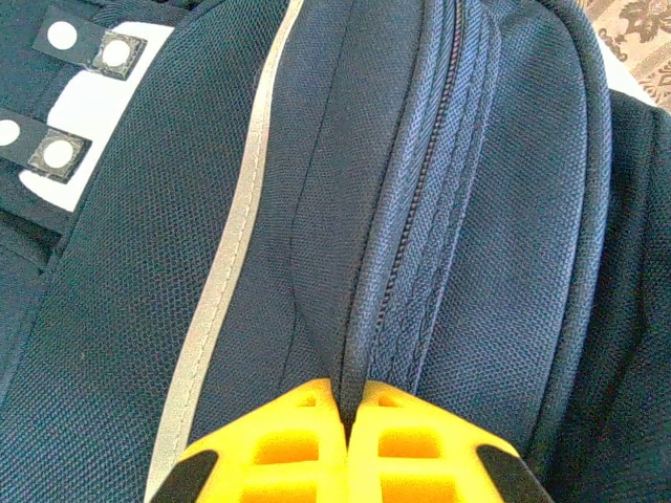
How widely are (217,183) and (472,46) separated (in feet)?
0.27

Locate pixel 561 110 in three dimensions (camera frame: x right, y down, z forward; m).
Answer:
(0.056, -0.036, 0.102)

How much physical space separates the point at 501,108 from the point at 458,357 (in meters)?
0.06

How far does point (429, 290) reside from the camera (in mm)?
88

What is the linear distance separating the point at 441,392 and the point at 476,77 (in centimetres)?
7.1

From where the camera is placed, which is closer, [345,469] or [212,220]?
[345,469]

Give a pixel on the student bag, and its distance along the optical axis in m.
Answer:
[503,210], 0.098 m

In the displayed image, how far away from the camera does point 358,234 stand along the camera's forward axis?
8.4 centimetres

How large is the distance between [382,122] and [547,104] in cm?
4.9

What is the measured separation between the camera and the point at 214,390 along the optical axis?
0.11 m

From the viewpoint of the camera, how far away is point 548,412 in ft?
0.30

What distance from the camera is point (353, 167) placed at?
3.52 inches

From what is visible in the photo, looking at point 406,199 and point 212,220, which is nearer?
point 406,199

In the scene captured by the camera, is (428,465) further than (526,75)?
No

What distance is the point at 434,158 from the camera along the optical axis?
0.280 ft

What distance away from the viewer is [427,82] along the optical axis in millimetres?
83

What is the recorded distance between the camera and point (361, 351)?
0.08m

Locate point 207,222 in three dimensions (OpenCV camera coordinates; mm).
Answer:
(-41, -9, 125)
